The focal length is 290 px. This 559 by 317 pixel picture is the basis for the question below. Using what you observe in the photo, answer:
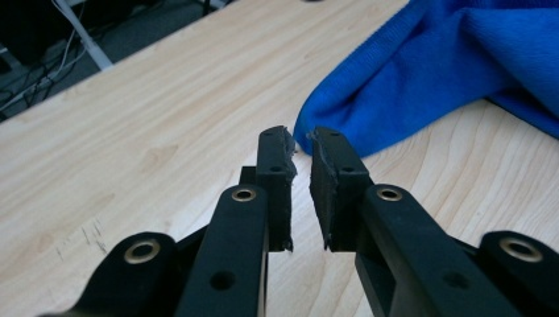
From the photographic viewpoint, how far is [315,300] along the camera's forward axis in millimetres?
177

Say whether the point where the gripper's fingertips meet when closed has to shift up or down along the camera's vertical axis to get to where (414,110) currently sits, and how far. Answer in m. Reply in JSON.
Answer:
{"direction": "up", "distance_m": 0.038}

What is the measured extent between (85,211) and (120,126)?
0.317 feet

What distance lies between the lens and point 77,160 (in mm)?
269

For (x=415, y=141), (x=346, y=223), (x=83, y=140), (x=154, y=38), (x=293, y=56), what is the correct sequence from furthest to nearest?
1. (x=154, y=38)
2. (x=293, y=56)
3. (x=83, y=140)
4. (x=415, y=141)
5. (x=346, y=223)

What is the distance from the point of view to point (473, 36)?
0.231 meters

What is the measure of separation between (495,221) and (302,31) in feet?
0.954

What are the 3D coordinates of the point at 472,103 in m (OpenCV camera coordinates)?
(0.177, -0.050, 0.260)

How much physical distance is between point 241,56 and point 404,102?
7.69 inches

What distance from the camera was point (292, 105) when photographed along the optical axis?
0.931 ft

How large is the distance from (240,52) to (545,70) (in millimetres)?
288

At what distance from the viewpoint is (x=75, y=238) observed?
22.0cm

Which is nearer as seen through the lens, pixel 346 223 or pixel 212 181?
pixel 346 223

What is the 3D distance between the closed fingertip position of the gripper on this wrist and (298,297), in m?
0.116

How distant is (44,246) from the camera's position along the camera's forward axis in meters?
0.218

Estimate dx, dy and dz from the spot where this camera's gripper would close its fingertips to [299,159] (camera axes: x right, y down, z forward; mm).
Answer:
(12, 5, 135)

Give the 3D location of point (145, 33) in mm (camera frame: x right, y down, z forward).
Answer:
(-826, -770, 1752)

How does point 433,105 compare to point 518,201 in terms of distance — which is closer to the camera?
point 518,201

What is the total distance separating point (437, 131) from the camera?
245 mm

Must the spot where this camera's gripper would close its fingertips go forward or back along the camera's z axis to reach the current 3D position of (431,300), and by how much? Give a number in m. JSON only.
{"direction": "back", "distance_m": 0.063}

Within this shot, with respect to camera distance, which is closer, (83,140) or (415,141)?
(415,141)

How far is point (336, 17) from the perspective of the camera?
373 millimetres

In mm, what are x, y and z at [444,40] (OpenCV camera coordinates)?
(140, -100, 241)

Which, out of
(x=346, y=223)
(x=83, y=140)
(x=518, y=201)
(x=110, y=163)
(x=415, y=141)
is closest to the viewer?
(x=346, y=223)

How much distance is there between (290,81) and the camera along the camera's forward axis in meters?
0.306

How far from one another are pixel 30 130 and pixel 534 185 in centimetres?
46.3

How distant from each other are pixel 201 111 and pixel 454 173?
23.5 centimetres
